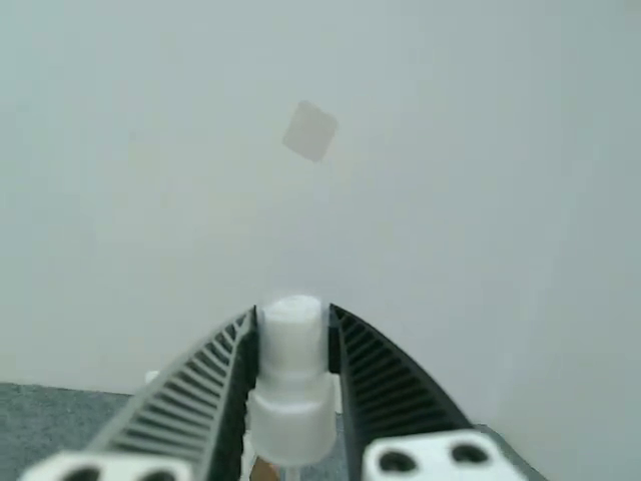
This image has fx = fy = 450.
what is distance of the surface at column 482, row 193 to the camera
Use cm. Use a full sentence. Measured from the camera, the surface at column 482, row 193 is 57.4 cm away.
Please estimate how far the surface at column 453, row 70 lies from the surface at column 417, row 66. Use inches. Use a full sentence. As the crow flies, the surface at column 453, row 70 to the surface at column 417, row 66 is 1.7 in.
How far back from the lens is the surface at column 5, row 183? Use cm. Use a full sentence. From the lens, the surface at column 5, row 183 is about 42.8 cm away.
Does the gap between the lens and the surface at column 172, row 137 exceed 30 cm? Yes
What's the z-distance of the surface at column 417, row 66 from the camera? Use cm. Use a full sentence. The z-distance from the camera to the surface at column 417, row 66 is 49.5 cm.
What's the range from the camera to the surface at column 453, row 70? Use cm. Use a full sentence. From the lens, the surface at column 453, row 70 is about 50.7 cm away.
